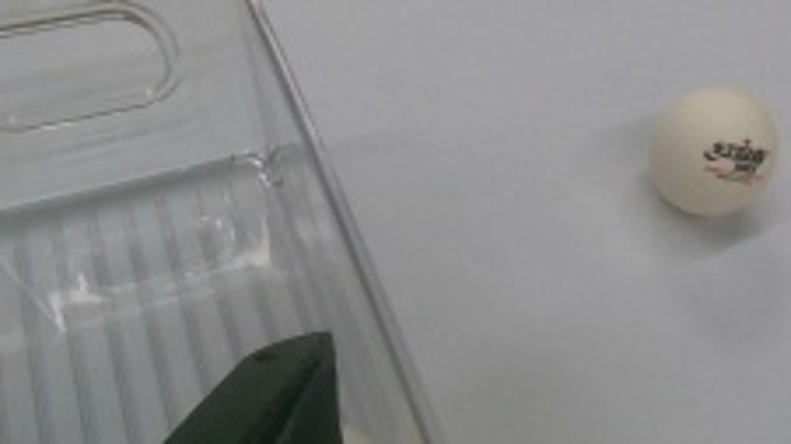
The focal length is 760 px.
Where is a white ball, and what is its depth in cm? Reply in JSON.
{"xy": [712, 152], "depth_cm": 22.1}
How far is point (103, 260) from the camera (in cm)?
22.1
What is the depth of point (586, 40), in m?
0.29
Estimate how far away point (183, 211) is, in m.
0.23
